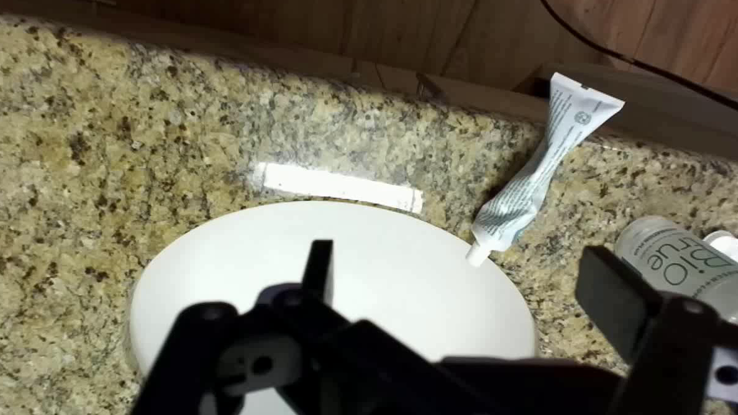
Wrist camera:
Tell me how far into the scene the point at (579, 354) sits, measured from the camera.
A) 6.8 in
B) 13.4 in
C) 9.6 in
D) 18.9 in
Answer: D) 18.9 in
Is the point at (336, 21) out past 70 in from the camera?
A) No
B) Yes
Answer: A) No
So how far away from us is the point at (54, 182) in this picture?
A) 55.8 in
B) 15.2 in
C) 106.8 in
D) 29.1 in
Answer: B) 15.2 in
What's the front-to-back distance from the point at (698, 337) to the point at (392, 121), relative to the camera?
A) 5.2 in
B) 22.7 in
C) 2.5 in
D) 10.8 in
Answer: D) 10.8 in
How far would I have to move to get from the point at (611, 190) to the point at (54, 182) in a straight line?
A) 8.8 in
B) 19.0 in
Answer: B) 19.0 in
